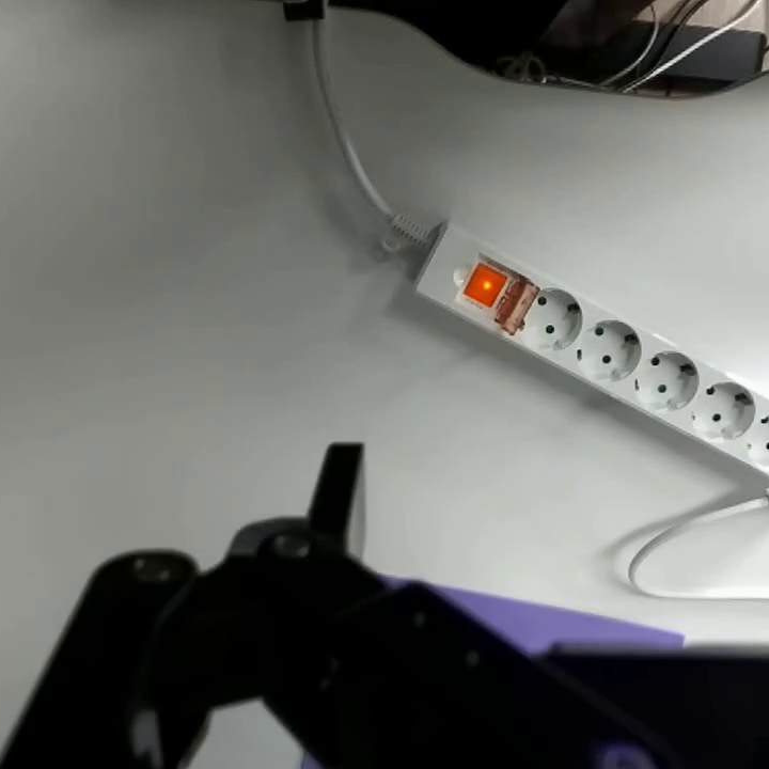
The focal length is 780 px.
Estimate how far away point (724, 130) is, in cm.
48.6
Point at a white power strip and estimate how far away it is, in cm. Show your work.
Pixel: (511, 300)
Edge pixels: (618, 398), (653, 332)
Apparent size = √((653 − 618)² + (398 − 332)²) = 75 px
Actual size ≈ 4.7 cm
Depth = focal length × actual size ÷ apparent size = 780 × 4.7 ÷ 75 = 48.9 cm
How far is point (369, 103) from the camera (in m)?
0.48
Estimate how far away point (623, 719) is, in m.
0.07
